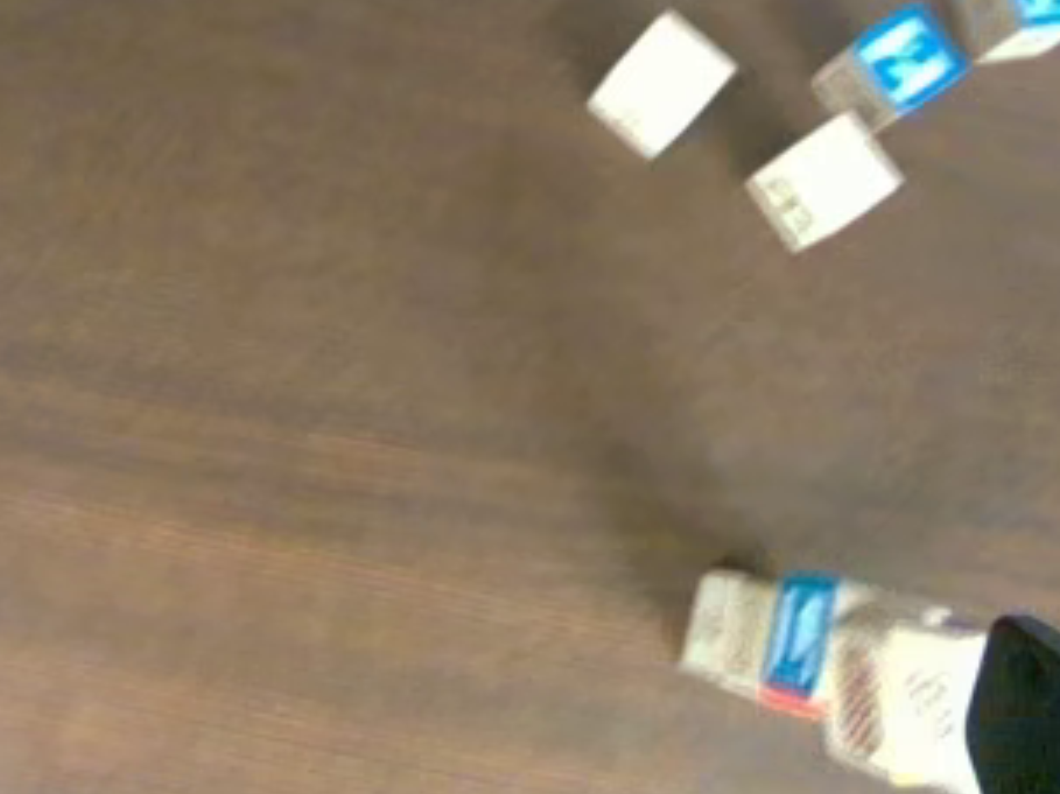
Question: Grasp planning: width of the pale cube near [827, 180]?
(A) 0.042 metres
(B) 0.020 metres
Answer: (A)

